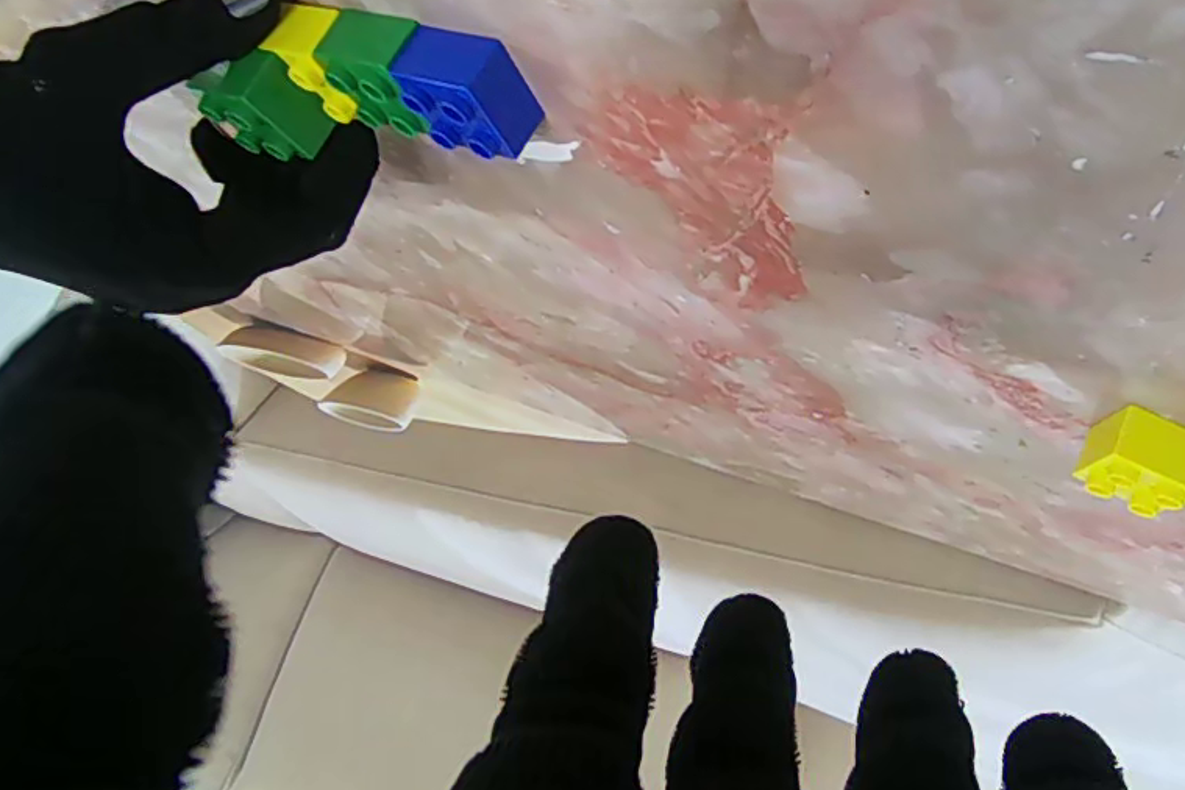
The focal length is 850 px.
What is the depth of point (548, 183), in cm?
30.9
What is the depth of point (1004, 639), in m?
0.495
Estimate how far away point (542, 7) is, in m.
0.221
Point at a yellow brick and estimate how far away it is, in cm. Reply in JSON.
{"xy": [1151, 459], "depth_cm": 27.1}
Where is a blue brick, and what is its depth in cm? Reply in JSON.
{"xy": [464, 88], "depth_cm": 24.3}
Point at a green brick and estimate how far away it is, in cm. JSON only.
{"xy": [367, 38], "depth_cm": 25.7}
